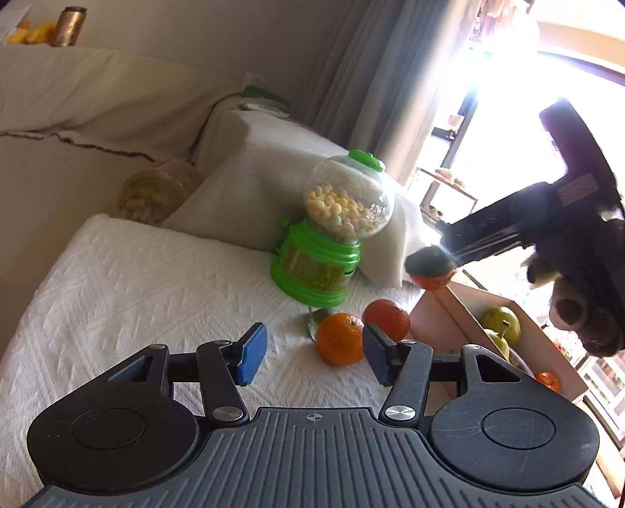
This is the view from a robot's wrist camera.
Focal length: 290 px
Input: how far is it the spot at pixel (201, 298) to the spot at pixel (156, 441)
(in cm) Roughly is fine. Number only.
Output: 18
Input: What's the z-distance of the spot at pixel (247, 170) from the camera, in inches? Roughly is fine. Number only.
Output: 11
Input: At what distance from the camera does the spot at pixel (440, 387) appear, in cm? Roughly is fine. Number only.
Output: 24
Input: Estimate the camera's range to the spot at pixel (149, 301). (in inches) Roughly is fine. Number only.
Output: 7
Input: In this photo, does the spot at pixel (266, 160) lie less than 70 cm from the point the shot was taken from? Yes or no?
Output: yes
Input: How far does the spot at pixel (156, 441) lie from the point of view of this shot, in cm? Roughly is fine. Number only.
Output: 5
